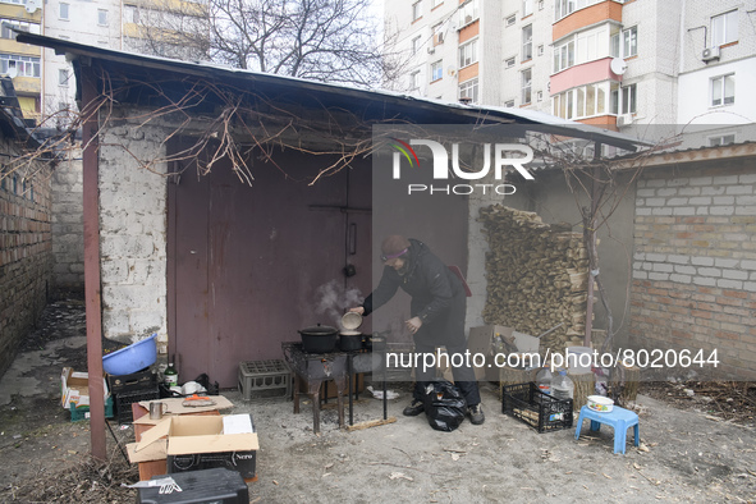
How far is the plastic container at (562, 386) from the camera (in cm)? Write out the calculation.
Edges: (562, 370), (562, 399)
Physical size ≈ 29.9 cm
Apparent size = 399 - 370 = 29 px
Focal length ≈ 490 px
Distance = focal length * physical size / apparent size = 490 * 29.9 / 29 = 505.2 cm
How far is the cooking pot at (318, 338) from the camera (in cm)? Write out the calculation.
Edges: (298, 331), (338, 331)
Physical size ≈ 37.1 cm
Apparent size = 338 - 298 = 40 px
Distance = focal length * physical size / apparent size = 490 * 37.1 / 40 = 454.5 cm
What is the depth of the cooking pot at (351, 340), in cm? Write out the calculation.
Edges: (338, 341), (362, 341)
Physical size ≈ 22.8 cm
Apparent size = 362 - 338 = 24 px
Distance = focal length * physical size / apparent size = 490 * 22.8 / 24 = 465.5 cm
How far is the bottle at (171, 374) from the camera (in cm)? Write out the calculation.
Edges: (169, 362), (171, 387)
Physical size ≈ 26.0 cm
Apparent size = sqrt((171 - 169)^2 + (387 - 362)^2) = 25 px
Distance = focal length * physical size / apparent size = 490 * 26.0 / 25 = 509.6 cm
